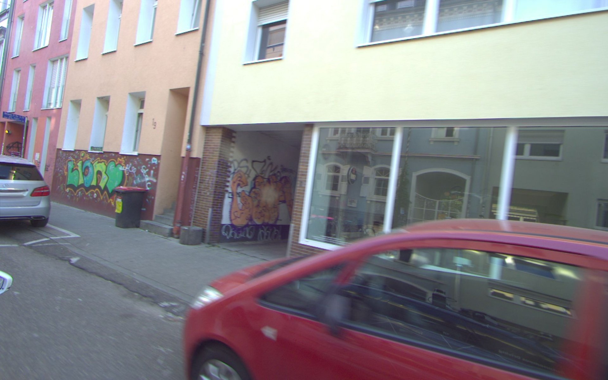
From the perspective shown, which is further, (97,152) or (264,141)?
(97,152)

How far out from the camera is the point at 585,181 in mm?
8319

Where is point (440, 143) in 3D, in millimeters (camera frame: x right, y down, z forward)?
(3295, -1292, 7588)

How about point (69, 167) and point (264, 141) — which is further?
point (69, 167)

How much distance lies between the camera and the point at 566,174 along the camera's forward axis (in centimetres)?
854

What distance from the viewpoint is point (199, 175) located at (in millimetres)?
7898

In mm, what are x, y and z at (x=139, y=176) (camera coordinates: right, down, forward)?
(-4791, -609, 9036)

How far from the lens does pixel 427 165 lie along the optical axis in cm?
1041

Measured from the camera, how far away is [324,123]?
6.08 metres

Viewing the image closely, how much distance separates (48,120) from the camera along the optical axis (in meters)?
13.2

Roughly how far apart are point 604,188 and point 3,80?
2499cm

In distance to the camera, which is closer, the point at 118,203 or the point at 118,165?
the point at 118,203

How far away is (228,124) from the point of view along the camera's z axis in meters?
7.31

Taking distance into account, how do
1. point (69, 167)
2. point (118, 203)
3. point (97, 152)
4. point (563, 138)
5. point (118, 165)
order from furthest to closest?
point (69, 167) > point (97, 152) > point (118, 165) > point (118, 203) > point (563, 138)

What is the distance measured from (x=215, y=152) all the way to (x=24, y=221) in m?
4.45

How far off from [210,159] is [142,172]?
8.55ft

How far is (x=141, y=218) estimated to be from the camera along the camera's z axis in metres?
8.79

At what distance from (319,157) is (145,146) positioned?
5.52m

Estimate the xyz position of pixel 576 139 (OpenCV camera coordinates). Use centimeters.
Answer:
(506, -106, 583)

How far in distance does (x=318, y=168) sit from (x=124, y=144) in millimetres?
6820

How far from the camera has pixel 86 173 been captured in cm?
1069

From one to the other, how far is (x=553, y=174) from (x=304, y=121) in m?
7.39

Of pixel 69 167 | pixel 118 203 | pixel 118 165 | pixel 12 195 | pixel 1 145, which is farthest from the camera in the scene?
pixel 1 145
